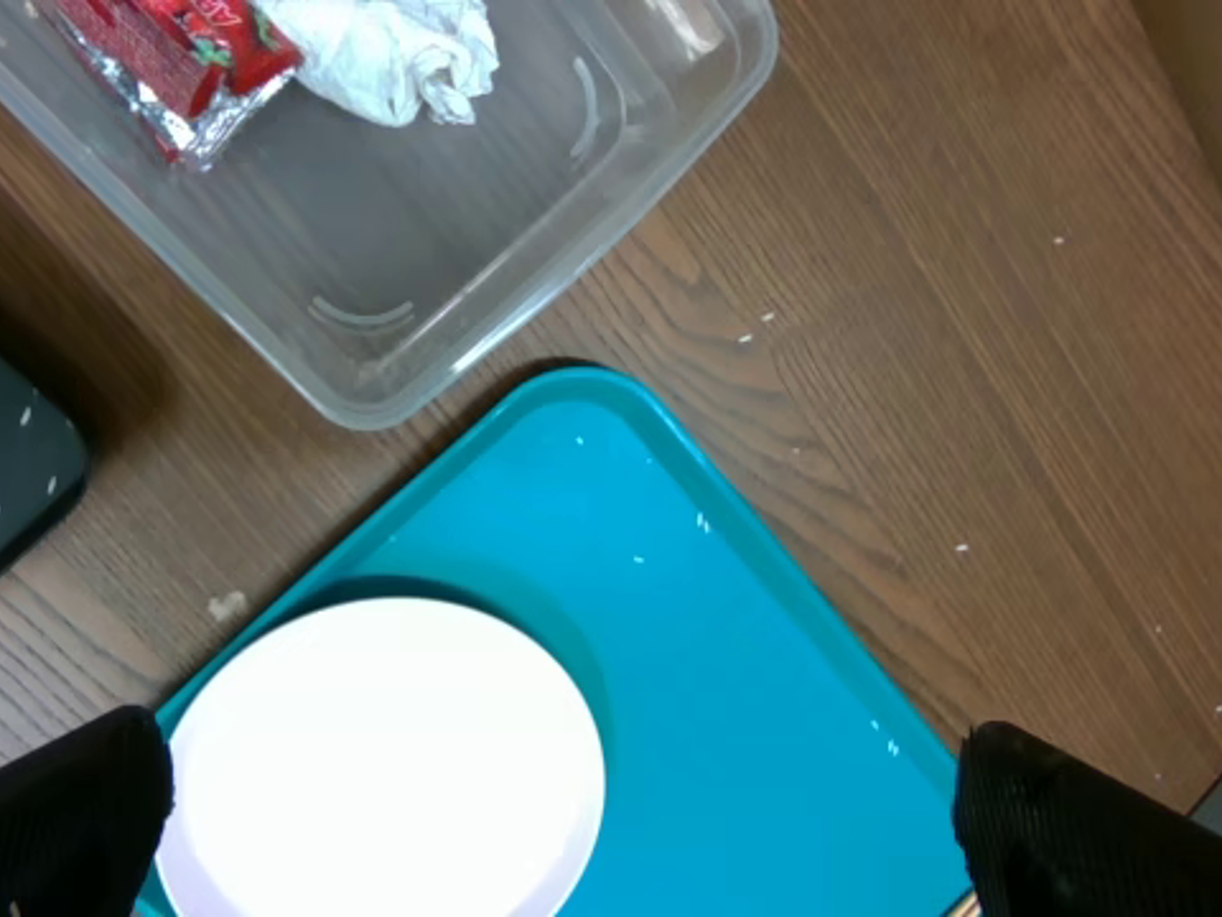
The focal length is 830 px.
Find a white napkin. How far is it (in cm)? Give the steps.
Pixel: (400, 52)
Edge pixels: (306, 63), (497, 63)
Apparent size = 497 − 306 = 191 px
Actual size ≈ 6.5 cm
Depth = focal length × actual size / apparent size = 830 × 6.5 / 191 = 28.2 cm
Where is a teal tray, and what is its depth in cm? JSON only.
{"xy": [576, 526], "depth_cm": 36.5}
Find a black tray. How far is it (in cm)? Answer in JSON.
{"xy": [21, 459], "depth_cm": 29.8}
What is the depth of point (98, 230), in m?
0.305
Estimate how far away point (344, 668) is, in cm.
34.4
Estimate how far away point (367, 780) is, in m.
0.354
